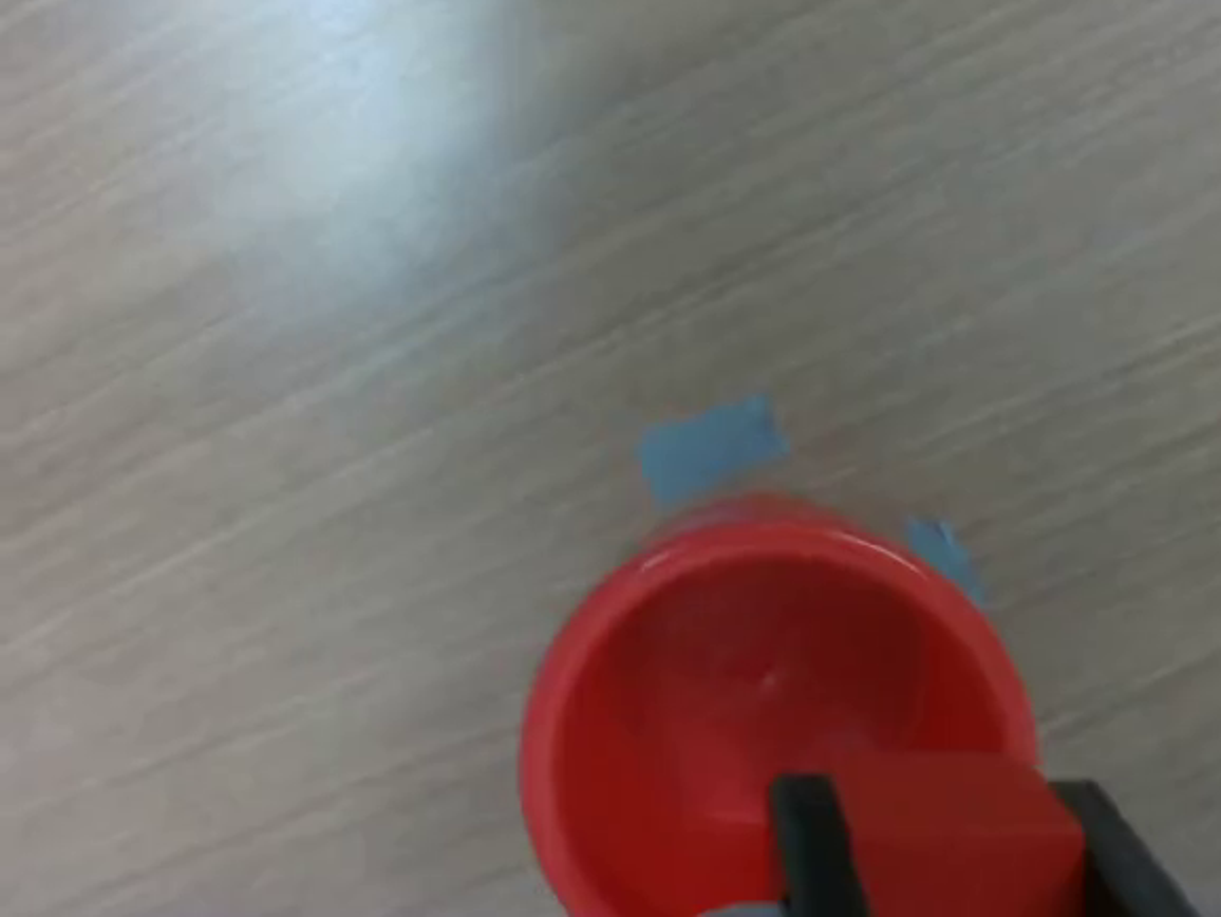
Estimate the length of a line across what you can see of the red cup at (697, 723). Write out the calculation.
Real size ≈ 8.8 cm
Edge pixels: (526, 812), (958, 589)
Size in the image = √((958 − 526)² + (812 − 589)²) = 486 px
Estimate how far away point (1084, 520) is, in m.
0.307
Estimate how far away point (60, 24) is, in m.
0.298
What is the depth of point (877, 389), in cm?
30.4
